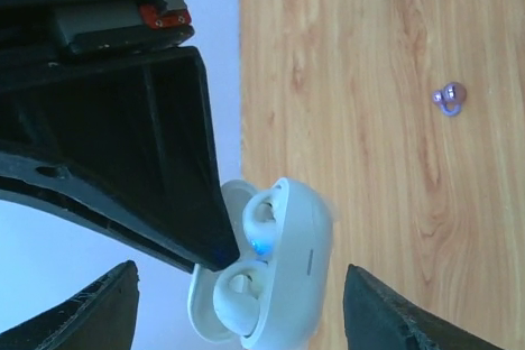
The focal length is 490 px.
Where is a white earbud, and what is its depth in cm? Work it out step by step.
Pixel: (241, 282)
Endpoints: (231, 330), (245, 261)
Span in pixels = √((245 − 231)² + (330 − 261)²) = 70 px
Actual span ≈ 2.6 cm
Depth = focal length × actual span / span in pixels = 490 × 2.6 / 70 = 18.2 cm
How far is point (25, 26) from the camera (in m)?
0.124
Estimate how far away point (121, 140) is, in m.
0.156
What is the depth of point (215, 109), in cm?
73.9
